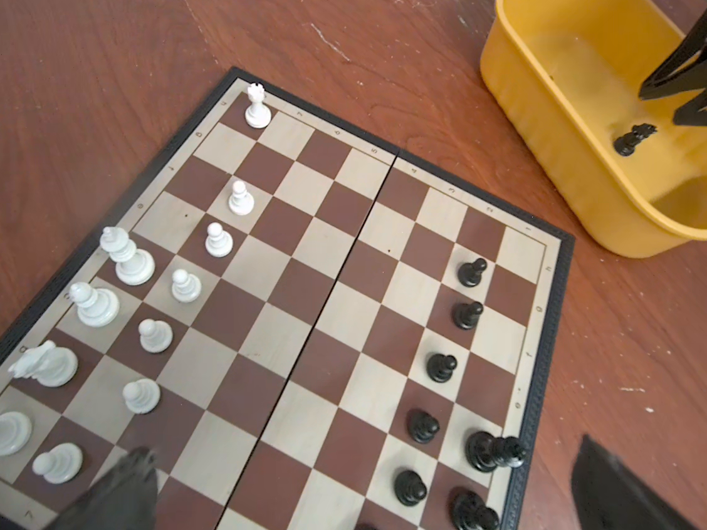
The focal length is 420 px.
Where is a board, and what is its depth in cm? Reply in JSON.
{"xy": [291, 373], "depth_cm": 24.2}
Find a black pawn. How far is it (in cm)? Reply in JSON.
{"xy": [408, 483], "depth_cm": 22.2}
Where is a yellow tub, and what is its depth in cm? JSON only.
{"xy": [580, 39], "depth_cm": 43.9}
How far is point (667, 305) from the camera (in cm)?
32.8
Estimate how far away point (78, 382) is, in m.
0.222
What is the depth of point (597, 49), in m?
0.436
